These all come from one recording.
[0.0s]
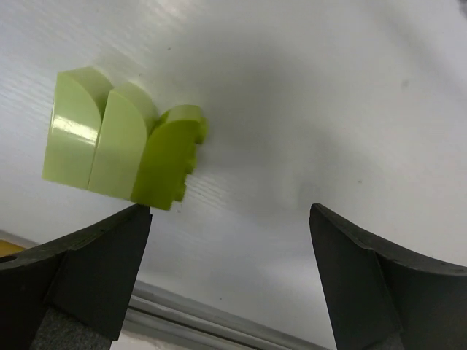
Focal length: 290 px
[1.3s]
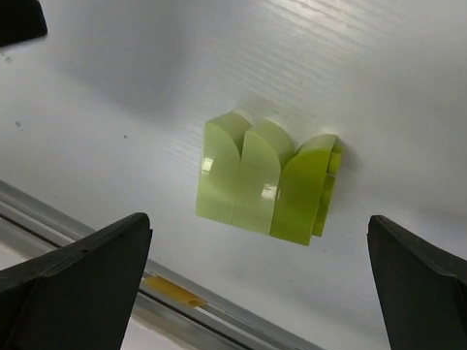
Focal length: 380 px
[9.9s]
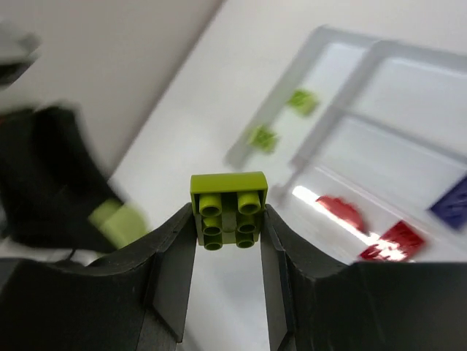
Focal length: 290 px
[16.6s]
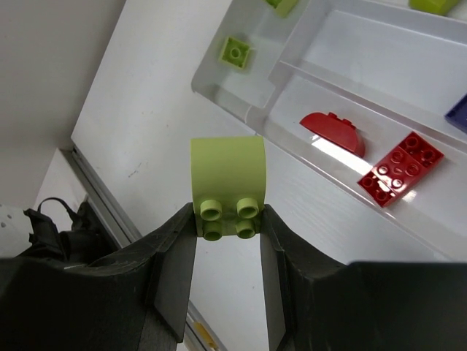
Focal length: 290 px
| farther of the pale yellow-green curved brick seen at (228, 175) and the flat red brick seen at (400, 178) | The flat red brick. |
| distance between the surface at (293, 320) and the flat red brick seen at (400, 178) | 22 cm. |
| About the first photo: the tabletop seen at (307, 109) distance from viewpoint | 16 cm. |
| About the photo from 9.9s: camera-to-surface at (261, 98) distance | 52 cm. |
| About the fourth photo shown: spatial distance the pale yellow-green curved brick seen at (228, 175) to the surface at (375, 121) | 21 cm. |
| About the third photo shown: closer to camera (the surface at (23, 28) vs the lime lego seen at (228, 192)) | The lime lego seen at (228, 192). |
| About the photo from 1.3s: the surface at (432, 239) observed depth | 18 cm. |
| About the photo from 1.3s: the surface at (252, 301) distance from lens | 23 cm. |
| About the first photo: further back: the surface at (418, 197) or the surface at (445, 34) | The surface at (418, 197). |
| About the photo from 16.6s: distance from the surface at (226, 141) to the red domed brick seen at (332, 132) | 17 cm. |
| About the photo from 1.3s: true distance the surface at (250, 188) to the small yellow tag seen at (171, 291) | 12 cm. |
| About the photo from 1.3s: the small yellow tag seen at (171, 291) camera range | 26 cm. |
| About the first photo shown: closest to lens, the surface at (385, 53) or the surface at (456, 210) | The surface at (385, 53). |
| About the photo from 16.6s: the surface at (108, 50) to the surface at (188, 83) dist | 29 cm. |
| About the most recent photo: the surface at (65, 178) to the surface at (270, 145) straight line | 51 cm. |
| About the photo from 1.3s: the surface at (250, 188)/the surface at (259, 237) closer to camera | The surface at (250, 188). |
